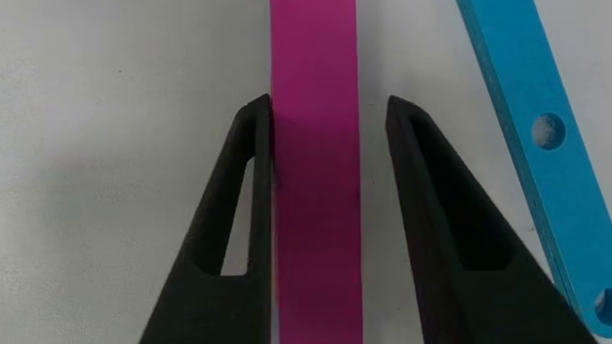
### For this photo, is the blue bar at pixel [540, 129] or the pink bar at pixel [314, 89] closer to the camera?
the pink bar

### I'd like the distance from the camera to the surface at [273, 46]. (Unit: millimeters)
115 mm

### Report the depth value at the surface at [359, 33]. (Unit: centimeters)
13.6 cm

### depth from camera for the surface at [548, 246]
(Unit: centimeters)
14.3 cm

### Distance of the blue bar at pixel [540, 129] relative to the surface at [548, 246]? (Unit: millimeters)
32 mm

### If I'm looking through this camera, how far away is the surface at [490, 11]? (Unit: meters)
0.136 m

